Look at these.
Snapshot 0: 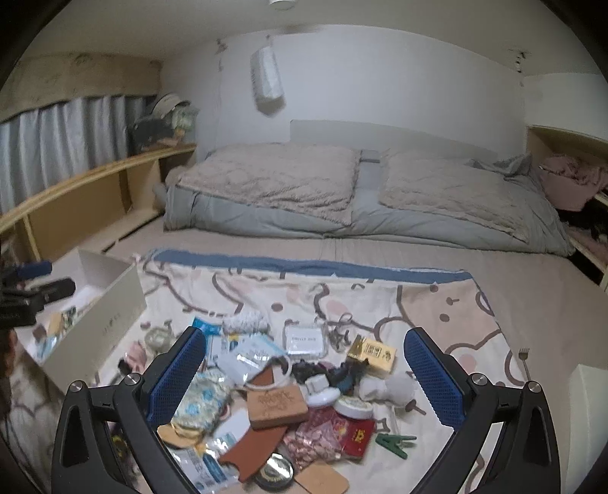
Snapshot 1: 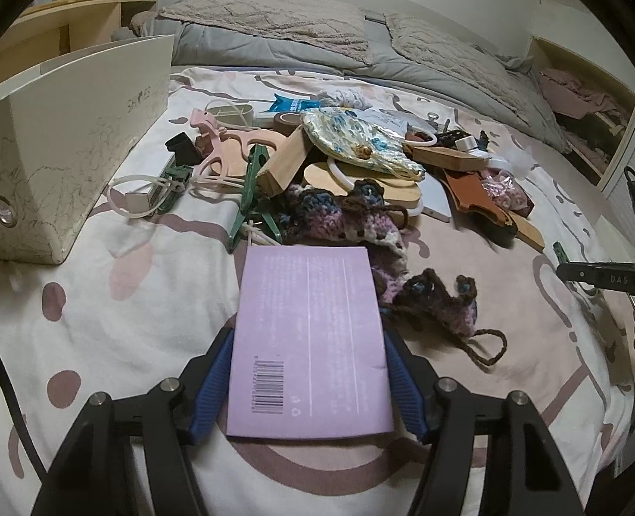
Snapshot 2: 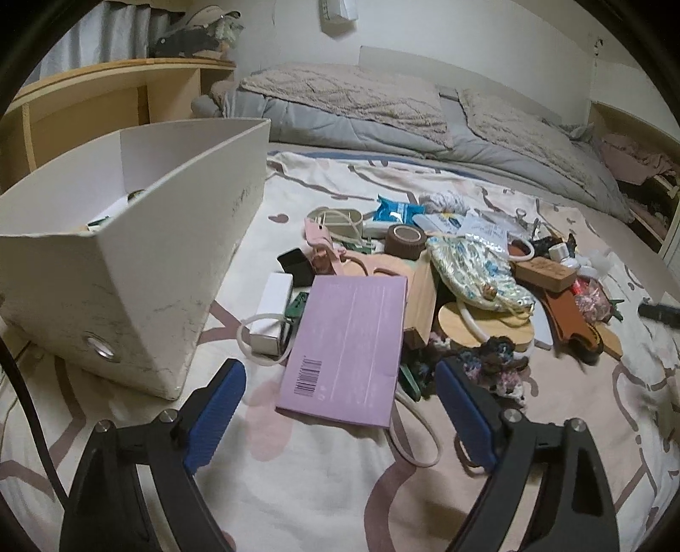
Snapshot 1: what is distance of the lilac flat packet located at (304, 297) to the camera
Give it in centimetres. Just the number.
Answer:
11.8
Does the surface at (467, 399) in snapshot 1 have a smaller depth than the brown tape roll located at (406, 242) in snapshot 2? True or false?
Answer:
true
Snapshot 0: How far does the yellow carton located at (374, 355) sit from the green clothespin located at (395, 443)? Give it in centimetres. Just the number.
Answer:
14.5
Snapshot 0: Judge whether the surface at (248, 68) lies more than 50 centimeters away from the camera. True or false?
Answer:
true
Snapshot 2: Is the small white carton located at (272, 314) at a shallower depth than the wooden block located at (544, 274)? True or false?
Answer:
true
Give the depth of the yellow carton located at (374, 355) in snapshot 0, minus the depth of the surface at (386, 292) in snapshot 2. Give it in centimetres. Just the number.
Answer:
16.9
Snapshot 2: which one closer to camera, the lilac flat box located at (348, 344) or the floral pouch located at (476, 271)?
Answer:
lilac flat box
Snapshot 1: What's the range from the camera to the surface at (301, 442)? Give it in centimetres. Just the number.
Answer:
8.5
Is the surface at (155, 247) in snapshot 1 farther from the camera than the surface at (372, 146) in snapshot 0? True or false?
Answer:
false
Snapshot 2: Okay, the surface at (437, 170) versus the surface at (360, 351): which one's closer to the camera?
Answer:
surface at (360, 351)
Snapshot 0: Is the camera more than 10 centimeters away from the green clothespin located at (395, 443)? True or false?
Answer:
true
